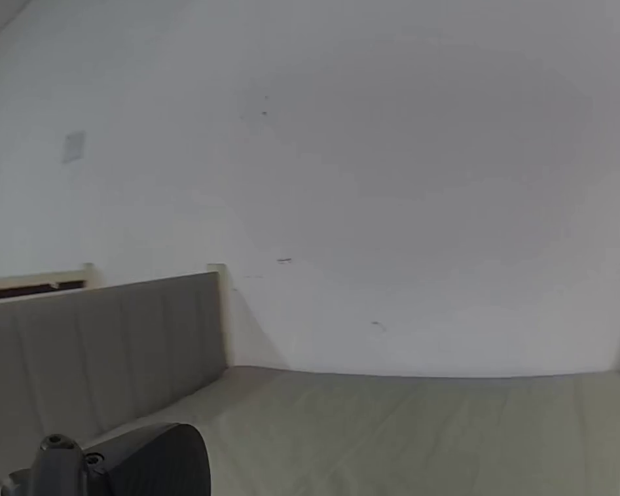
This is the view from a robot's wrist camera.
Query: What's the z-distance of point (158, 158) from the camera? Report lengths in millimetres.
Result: 1582 millimetres
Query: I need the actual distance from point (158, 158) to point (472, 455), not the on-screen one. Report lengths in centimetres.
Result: 160.5 centimetres
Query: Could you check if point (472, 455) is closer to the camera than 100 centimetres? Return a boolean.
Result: true
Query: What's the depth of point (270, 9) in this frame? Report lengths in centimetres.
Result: 136.7 centimetres
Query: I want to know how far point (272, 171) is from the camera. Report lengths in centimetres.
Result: 135.4 centimetres
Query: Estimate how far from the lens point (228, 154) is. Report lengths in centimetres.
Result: 143.1 centimetres
